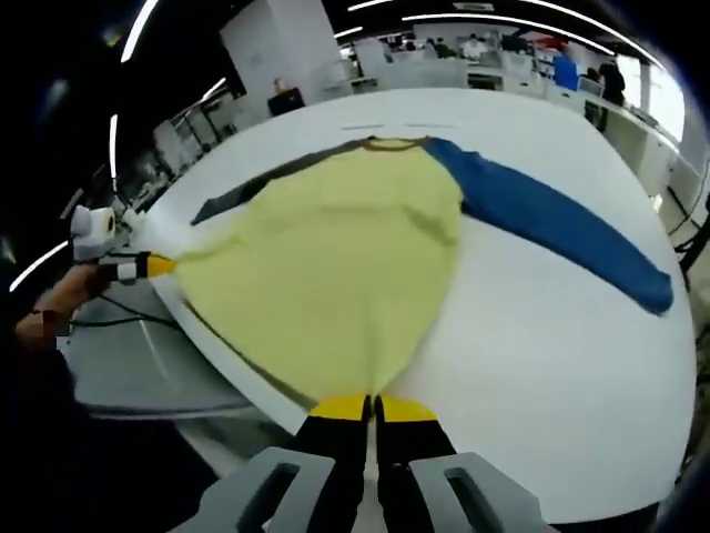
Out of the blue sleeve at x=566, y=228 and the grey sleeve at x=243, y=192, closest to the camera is the blue sleeve.
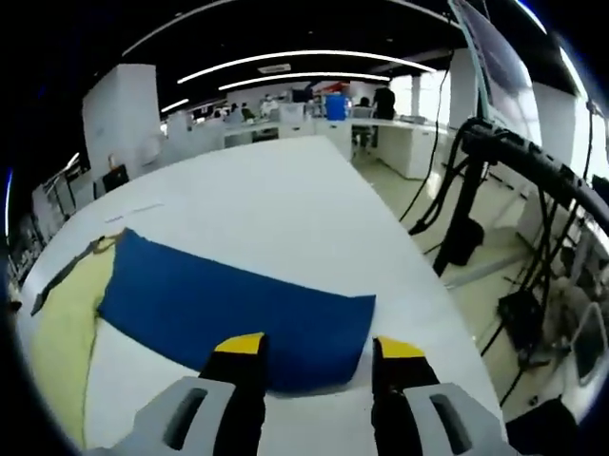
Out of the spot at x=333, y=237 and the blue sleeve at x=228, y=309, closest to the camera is the blue sleeve at x=228, y=309.
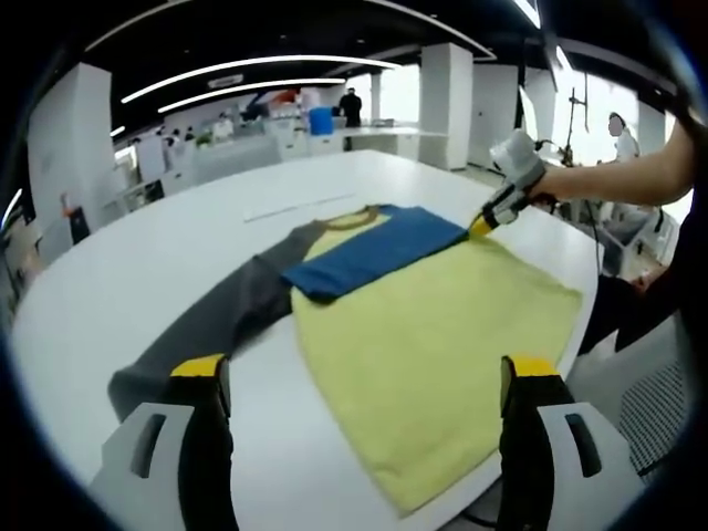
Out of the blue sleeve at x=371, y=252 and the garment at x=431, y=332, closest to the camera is the garment.
